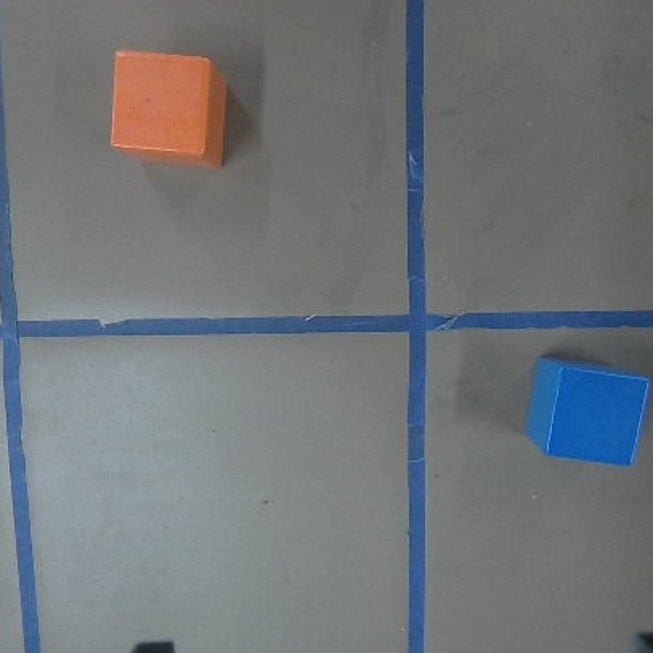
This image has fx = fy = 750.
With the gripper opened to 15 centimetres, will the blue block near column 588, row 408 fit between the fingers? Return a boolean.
True
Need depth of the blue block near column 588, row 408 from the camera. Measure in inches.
15.5 inches
